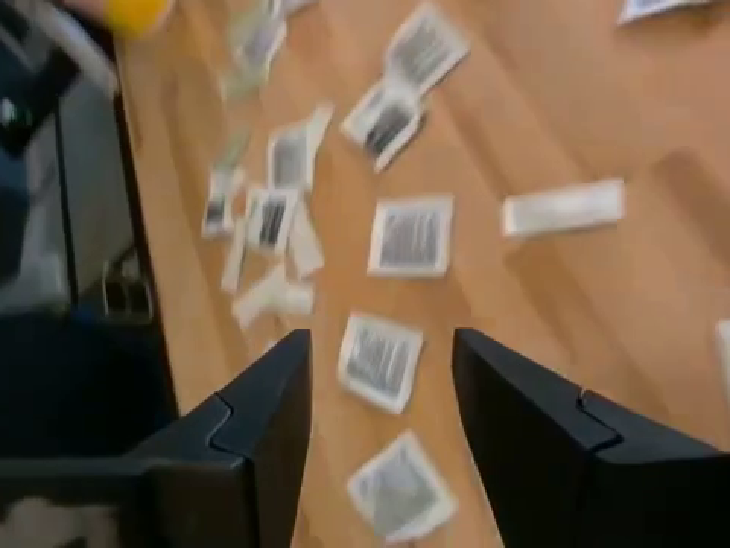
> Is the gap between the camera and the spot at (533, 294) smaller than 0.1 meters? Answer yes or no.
No.
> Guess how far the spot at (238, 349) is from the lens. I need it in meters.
0.392 meters.
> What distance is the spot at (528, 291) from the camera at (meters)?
0.270 meters.
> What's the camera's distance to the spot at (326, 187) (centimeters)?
36.8 centimeters.
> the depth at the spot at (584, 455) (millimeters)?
62 millimeters.
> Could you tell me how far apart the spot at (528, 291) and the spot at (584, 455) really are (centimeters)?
21.7 centimeters.
